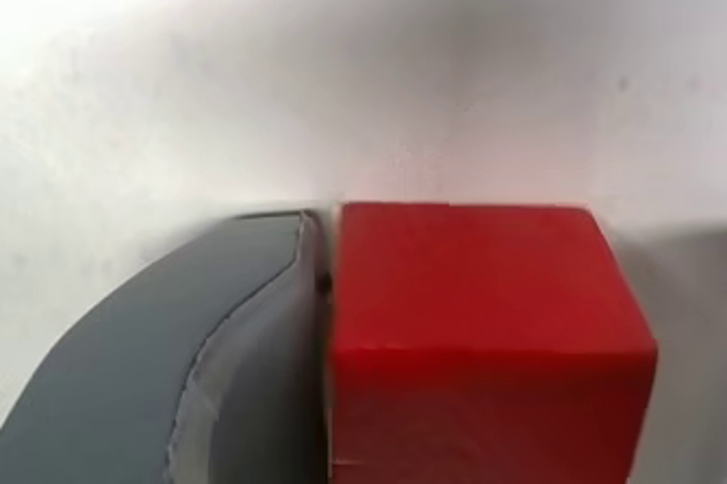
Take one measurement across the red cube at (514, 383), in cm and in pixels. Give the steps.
Physical span ≈ 3.9 cm
Edge pixels: (330, 379), (651, 386)
Span in the image = √((651 − 330)² + (386 − 379)²) = 321 px
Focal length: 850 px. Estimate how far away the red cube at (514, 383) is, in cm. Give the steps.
Depth = focal length × physical span / span in the image = 850 × 3.9 / 321 = 10.3 cm
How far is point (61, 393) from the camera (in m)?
0.09
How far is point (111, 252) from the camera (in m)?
0.14
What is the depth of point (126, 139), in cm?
13.2
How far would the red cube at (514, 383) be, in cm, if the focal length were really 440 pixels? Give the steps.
Depth = focal length × physical span / span in the image = 440 × 3.9 / 321 = 5.3 cm
